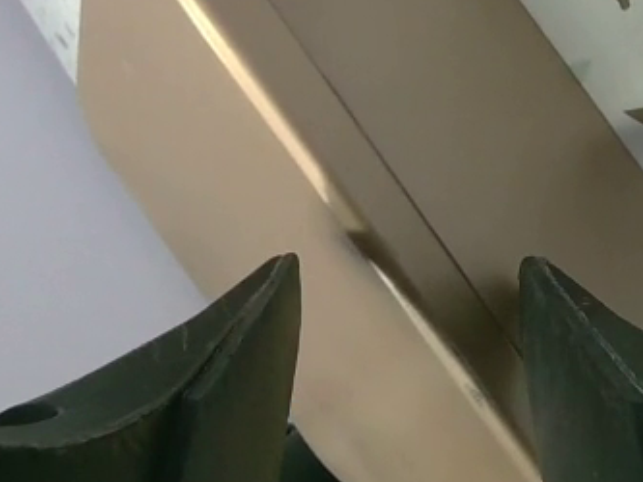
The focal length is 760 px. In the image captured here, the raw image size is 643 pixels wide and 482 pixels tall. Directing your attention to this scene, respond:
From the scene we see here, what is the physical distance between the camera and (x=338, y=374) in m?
0.218

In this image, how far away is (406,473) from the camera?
0.728ft

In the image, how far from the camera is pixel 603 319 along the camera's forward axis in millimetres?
105

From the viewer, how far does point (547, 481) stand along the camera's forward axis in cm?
11.7

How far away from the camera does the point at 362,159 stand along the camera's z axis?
0.150 meters

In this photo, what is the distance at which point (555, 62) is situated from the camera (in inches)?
6.53

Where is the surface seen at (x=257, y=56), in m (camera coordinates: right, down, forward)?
(-0.012, -0.036, 0.148)

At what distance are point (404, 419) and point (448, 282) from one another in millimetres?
56

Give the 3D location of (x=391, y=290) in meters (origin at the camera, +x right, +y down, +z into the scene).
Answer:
(0.014, 0.010, 0.149)

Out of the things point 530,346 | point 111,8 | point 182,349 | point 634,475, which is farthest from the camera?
point 111,8

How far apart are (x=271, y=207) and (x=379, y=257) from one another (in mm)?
39

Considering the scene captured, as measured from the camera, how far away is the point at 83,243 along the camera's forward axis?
0.857 meters

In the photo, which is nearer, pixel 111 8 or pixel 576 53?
pixel 576 53

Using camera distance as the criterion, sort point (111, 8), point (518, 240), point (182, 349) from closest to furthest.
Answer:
point (182, 349) < point (518, 240) < point (111, 8)

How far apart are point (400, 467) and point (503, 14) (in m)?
0.132

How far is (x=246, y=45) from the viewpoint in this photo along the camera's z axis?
0.148 meters

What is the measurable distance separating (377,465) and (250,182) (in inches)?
4.43

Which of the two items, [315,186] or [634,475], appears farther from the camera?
[315,186]

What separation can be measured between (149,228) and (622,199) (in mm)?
761

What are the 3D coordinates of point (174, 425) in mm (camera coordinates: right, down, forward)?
(-14, 18, 77)

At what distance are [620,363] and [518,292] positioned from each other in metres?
0.060

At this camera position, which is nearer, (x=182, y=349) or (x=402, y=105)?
(x=182, y=349)

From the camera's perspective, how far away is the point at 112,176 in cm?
87.0
